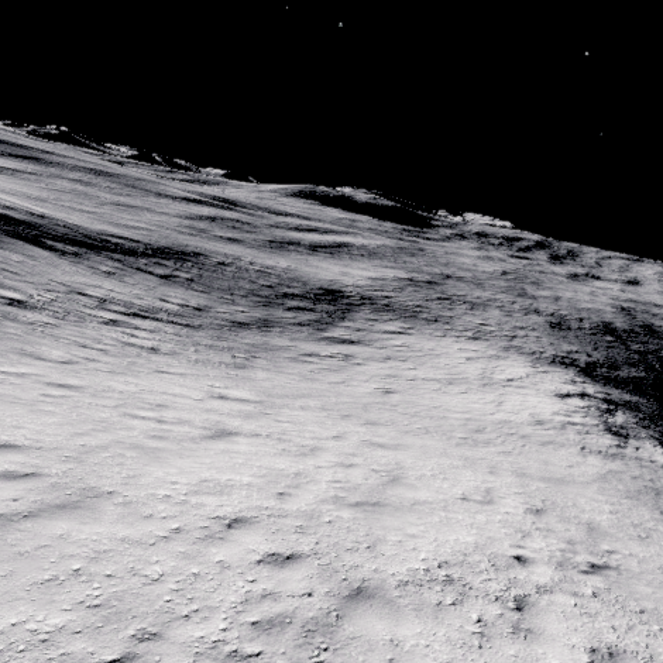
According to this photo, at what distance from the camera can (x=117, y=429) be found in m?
9.76

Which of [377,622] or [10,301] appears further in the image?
[10,301]

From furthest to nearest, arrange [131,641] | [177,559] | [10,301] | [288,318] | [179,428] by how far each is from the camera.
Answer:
[288,318] > [10,301] > [179,428] > [177,559] > [131,641]

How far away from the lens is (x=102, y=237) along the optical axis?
36.9m

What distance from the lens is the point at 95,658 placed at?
160 inches

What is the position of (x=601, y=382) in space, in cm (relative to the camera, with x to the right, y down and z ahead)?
(1926, 368, 3037)

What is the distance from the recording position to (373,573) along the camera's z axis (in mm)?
6059

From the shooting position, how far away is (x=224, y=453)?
967cm

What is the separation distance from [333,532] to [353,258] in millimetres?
59507

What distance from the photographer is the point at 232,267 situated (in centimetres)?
4085

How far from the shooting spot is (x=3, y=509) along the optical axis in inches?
241

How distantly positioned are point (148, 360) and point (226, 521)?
37.3 ft

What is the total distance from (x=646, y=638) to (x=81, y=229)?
41515mm

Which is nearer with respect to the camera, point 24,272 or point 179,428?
point 179,428

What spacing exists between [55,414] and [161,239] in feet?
122

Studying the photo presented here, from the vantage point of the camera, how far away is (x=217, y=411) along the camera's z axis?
41.3ft

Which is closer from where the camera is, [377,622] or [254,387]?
[377,622]

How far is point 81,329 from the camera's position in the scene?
1852 cm

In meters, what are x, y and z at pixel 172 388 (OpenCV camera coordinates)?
(-4.60, 1.69, 13.79)

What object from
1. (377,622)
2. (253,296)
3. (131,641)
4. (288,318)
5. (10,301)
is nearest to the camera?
(131,641)

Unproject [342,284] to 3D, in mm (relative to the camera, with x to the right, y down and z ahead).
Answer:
(1238, -4687, 45222)

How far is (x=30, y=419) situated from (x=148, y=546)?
491 cm

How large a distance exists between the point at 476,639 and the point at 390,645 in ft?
3.56
